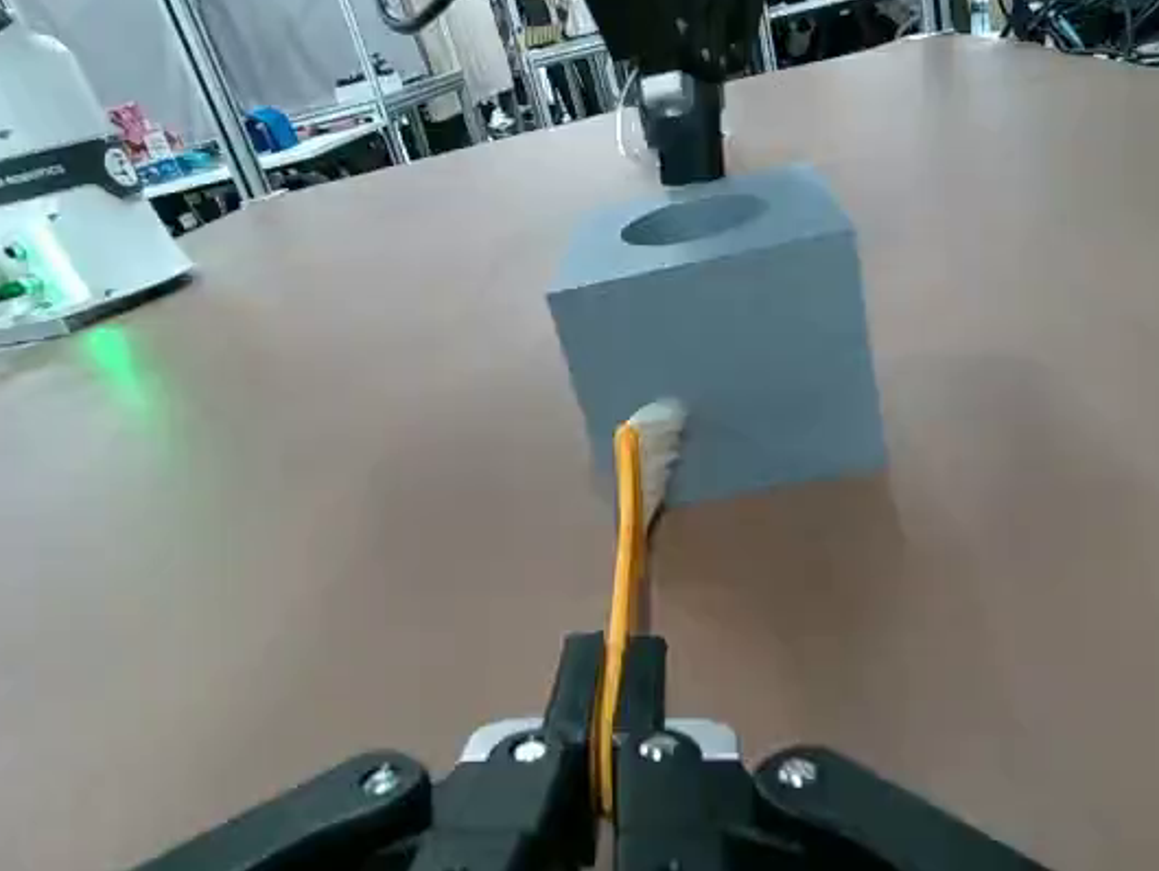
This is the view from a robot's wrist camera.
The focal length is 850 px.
Any idea how wide the block at (720, 329) is? Reply in plain English.
=> Around 3.5 inches, I'd say.
In this picture, how far from the camera is the thin orange brush at (624, 550)? Reply in plain English.
=> It's about 6.4 inches away.
